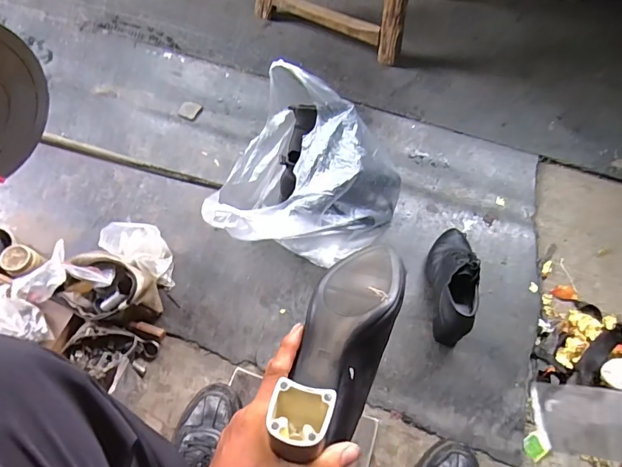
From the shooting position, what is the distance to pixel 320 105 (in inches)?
29.37

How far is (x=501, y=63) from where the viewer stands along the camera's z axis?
100.3cm

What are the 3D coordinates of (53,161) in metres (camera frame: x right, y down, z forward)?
(-0.497, -0.139, 0.861)

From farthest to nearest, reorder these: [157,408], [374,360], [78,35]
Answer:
[78,35] → [157,408] → [374,360]

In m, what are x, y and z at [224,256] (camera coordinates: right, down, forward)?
(-0.153, 0.041, 0.793)

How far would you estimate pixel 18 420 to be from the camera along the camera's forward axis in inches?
11.70

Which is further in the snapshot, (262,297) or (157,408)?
(262,297)

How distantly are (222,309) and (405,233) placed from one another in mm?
363

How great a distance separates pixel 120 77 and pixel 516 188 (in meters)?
0.867

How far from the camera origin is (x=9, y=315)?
640 millimetres

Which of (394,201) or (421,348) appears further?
(394,201)

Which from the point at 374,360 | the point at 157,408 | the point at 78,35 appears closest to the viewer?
the point at 374,360

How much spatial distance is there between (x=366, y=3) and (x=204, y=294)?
31.75 inches

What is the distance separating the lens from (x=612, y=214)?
872 mm

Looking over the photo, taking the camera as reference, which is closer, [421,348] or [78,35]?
[421,348]

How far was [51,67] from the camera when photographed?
973mm

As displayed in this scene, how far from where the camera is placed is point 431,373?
2.400 ft

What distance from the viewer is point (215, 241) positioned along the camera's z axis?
81.4 centimetres

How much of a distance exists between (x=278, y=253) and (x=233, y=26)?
0.580 metres

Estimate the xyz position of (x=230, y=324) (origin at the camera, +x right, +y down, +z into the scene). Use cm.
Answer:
(-13.4, 15.3, 74.9)

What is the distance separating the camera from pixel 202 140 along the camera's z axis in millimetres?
916

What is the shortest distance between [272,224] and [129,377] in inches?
12.44

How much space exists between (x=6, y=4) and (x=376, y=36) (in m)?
0.855
